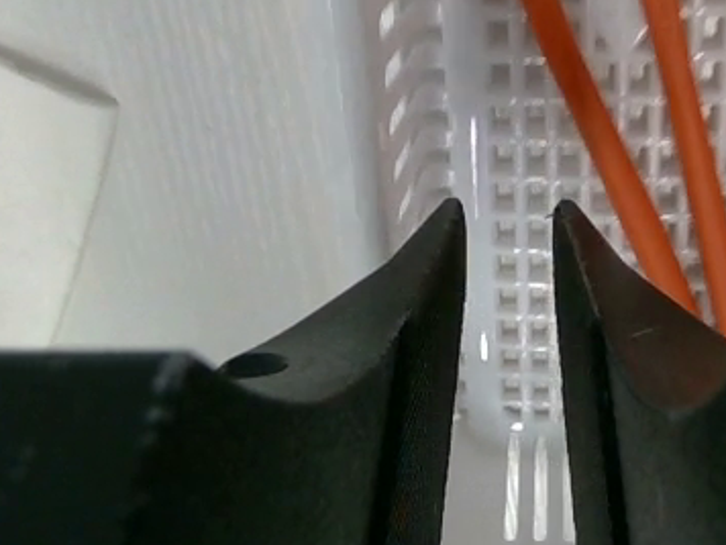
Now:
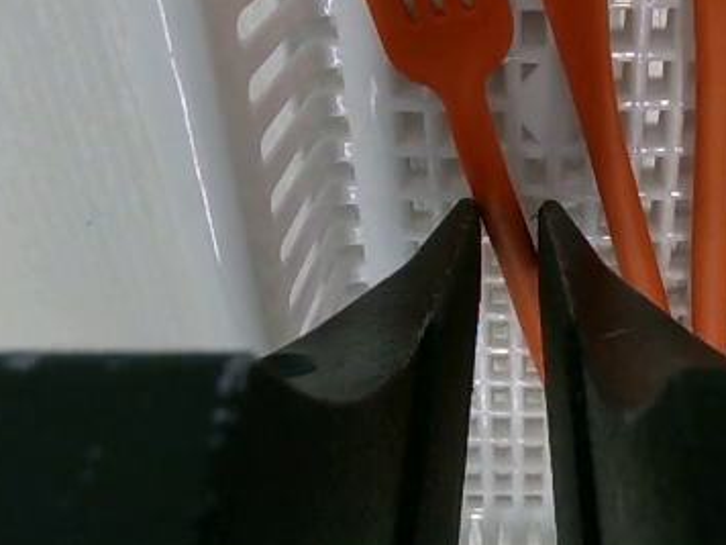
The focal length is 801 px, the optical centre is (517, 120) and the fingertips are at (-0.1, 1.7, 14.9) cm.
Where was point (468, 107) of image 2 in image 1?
[544, 15]
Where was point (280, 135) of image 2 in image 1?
[382, 37]
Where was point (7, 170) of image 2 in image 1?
[144, 79]
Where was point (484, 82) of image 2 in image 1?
out of view
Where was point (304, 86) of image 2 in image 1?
out of view
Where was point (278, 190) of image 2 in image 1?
[381, 89]
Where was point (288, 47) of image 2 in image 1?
out of view
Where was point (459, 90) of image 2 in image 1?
out of view
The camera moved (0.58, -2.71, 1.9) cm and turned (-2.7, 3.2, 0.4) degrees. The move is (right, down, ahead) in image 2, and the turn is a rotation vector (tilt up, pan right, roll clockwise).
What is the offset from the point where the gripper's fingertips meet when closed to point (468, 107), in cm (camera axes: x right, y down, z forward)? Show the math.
In image 1: (544, 15)
Lens distortion: small
With the camera's turn undone = (544, 15) rotated by (2.7, -3.2, -0.4) degrees = (498, -24)
Shift in y = -24 − 107 = -131 px
Pixels from centre = -24 − 120 = -144 px
Depth = (focal length × move down − pixels from centre × move ahead) ÷ shift = (801 × (-2.71) − (-144) × 1.9) ÷ (-131) = (-2170.71 − (-273.6)) ÷ (-131) = -1897.11 ÷ (-131) = 14.5 cm
Right of the camera = (x − centre x) × depth ÷ focal length = (468 − 517) × 14.5 ÷ 801 = -0.9 cm
Down from the camera = (y − centre y) × depth ÷ focal length = (107 − 120) × 14.5 ÷ 801 = -0.2 cm
From the fingertips = (right, down, depth) − fingertips = (-0.9, -0.2, 14.5) − (-0.1, 1.7, 14.9) = (-0.8, -1.9, -0.4) cm
Between the fingers? maybe
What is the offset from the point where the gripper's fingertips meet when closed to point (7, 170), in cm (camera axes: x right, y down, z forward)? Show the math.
In image 1: (144, 79)
Lens distortion: small
With the camera's turn undone = (144, 79) rotated by (2.7, -3.2, -0.4) degrees = (86, 42)
Shift in y = 42 − 170 = -128 px
Pixels from centre = 42 − 120 = -78 px
Depth = (focal length × move down − pixels from centre × move ahead) ÷ shift = (801 × (-2.71) − (-78) × 1.9) ÷ (-128) = (-2170.71 − (-148.2)) ÷ (-128) = -2022.51 ÷ (-128) = 15.8 cm
Right of the camera = (x − centre x) × depth ÷ focal length = (7 − 517) × 15.8 ÷ 801 = -10.1 cm
Down from the camera = (y − centre y) × depth ÷ focal length = (170 − 120) × 15.8 ÷ 801 = 1.0 cm
From the fingertips = (right, down, depth) − fingertips = (-10.1, 1.0, 15.8) − (-0.1, 1.7, 14.9) = (-10.0, -0.7, 0.9) cm
Between the fingers? no
